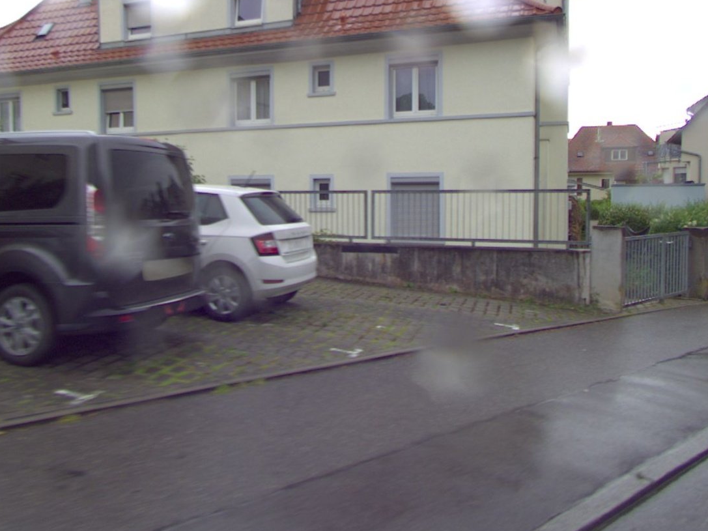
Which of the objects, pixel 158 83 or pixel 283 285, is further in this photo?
pixel 158 83

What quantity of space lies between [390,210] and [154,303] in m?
10.6

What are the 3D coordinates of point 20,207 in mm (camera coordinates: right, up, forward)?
(-2649, 437, 4907)

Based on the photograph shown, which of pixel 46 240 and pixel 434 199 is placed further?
pixel 434 199

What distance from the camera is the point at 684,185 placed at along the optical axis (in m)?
34.3

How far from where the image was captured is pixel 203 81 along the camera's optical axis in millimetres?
16576

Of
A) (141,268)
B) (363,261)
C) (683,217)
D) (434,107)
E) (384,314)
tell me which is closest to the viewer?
(141,268)

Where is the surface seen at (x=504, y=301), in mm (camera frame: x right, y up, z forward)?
(2117, -485, 9475)

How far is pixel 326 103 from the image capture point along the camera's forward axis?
15552 millimetres

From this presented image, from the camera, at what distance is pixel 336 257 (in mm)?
11137

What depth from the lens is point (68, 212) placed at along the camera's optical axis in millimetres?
4713

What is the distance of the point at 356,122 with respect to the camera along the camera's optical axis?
15.4 m

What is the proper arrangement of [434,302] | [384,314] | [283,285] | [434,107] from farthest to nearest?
1. [434,107]
2. [434,302]
3. [384,314]
4. [283,285]

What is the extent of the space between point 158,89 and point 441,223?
8443mm

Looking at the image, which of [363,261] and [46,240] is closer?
[46,240]

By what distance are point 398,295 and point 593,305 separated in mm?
2869

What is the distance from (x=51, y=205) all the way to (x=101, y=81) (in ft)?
47.5

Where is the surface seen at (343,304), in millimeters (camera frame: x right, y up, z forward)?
(-144, -476, 8334)

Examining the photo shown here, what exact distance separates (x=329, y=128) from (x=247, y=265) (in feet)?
30.3

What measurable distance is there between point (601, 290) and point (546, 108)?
7.83 m

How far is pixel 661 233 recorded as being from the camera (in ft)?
36.4

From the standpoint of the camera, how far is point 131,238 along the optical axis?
495 centimetres

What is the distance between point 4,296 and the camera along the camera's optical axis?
4.92 metres
